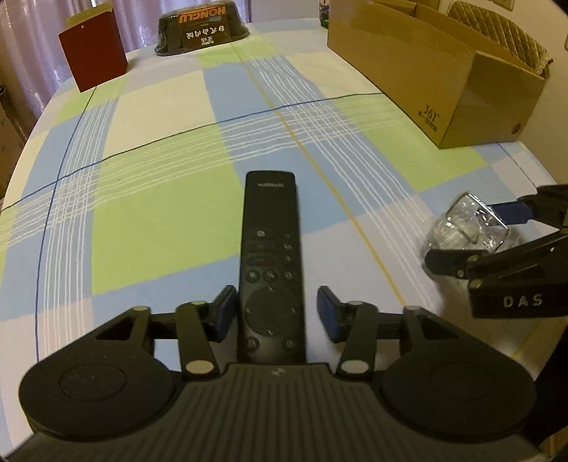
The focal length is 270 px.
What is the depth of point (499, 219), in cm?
15.1
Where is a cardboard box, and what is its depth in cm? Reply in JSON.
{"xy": [460, 87], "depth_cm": 18.9}
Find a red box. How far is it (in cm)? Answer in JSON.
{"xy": [91, 42], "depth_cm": 29.9}
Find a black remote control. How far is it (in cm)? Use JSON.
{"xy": [271, 288], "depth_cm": 14.9}
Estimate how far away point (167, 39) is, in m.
0.398
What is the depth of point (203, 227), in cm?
19.9
